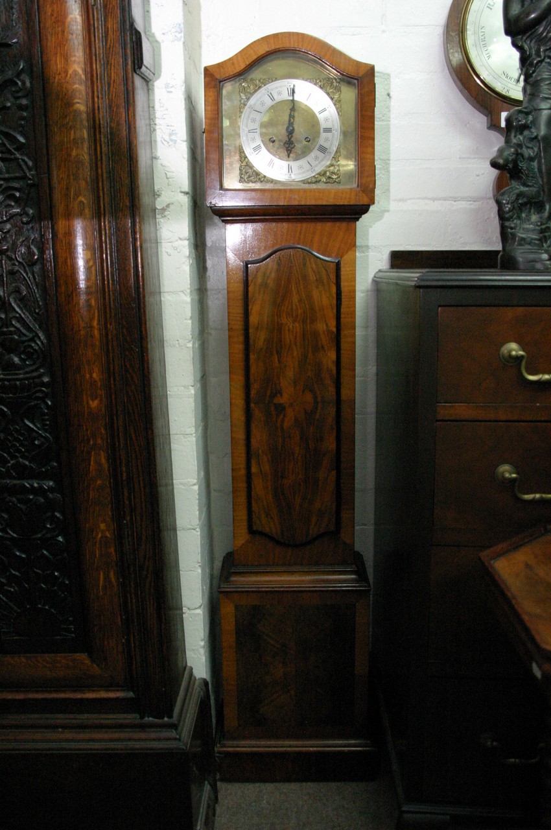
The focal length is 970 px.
The true length of the clock base plinth, not its pixel size, is 47 cm.
From where the picture was taken, the clock base plinth is about 215 cm away.
The width of the clock base plinth is 32 cm.
